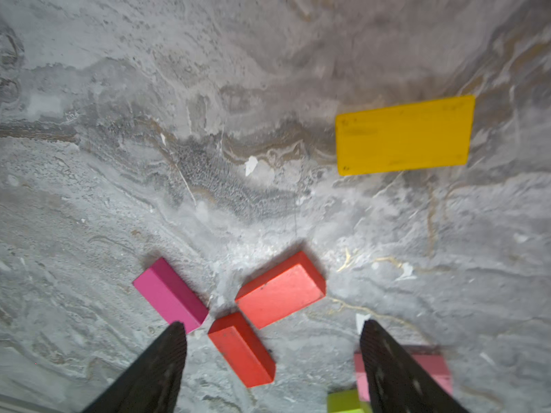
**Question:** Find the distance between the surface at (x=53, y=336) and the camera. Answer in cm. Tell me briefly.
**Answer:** Relative to the camera, the surface at (x=53, y=336) sits at a depth of 26.8 cm.

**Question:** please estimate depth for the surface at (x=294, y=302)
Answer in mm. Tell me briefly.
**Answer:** The distance from the camera to the surface at (x=294, y=302) is 158 mm.

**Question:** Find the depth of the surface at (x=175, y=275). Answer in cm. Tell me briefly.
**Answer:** Looking through the camera, the surface at (x=175, y=275) is about 19.0 cm away.

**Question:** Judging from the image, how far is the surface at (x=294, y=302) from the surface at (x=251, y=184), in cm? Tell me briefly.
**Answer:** The distance from the surface at (x=294, y=302) to the surface at (x=251, y=184) is 8.0 cm.

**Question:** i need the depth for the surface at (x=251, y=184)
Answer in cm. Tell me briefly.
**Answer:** The depth of the surface at (x=251, y=184) is 15.1 cm.

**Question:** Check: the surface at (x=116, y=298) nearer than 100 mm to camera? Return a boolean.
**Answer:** false

